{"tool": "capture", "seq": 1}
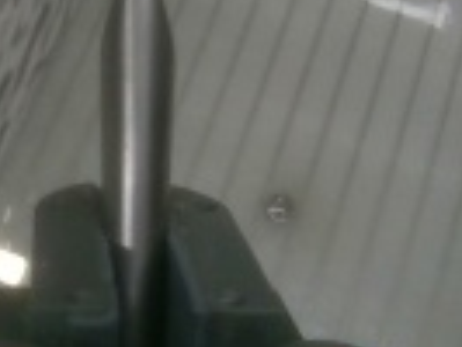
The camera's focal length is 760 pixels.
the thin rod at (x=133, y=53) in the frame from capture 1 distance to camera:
9.1 centimetres
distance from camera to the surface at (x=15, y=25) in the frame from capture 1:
16.0 centimetres
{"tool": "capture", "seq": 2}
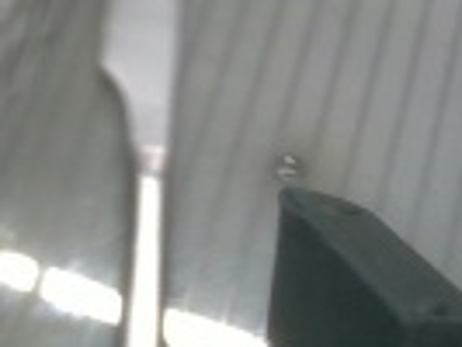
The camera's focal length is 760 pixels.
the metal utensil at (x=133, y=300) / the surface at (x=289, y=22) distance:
9.5 centimetres
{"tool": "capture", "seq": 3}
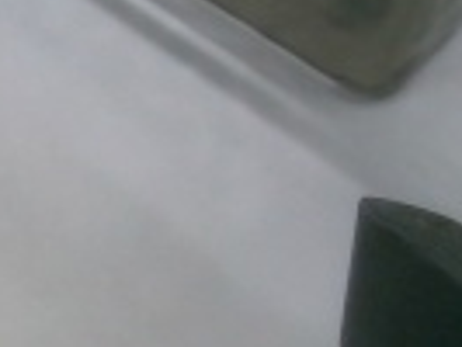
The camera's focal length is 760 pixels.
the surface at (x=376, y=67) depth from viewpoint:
21.5 centimetres
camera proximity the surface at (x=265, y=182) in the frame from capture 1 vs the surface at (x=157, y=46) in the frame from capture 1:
the surface at (x=157, y=46) in the frame from capture 1
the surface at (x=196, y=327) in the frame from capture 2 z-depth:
19.6 centimetres
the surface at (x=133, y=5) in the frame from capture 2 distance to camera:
22.4 centimetres
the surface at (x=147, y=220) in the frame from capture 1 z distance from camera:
8.9 centimetres
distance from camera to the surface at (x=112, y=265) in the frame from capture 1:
8.6 centimetres
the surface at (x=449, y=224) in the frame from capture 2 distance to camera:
21.9 centimetres
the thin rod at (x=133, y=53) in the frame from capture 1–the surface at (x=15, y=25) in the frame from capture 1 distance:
7.9 centimetres
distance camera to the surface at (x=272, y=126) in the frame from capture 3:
22.3 centimetres
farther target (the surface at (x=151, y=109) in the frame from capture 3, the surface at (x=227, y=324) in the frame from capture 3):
the surface at (x=151, y=109) in the frame from capture 3
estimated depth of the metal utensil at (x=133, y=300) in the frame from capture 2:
19.5 centimetres
